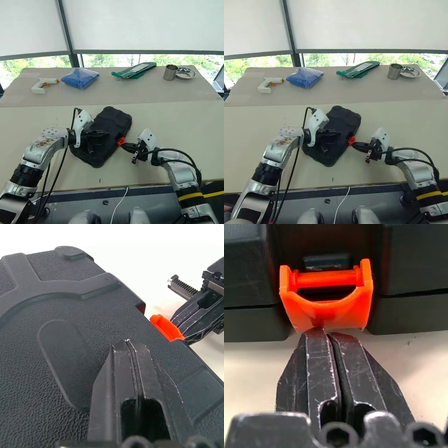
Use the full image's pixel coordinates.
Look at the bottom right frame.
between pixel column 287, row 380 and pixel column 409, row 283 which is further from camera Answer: Pixel column 409, row 283.
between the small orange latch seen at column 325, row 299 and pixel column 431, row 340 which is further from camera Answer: Pixel column 431, row 340.
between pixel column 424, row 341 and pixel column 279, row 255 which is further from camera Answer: Pixel column 424, row 341.
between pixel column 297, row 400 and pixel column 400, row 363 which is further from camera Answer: Pixel column 400, row 363.
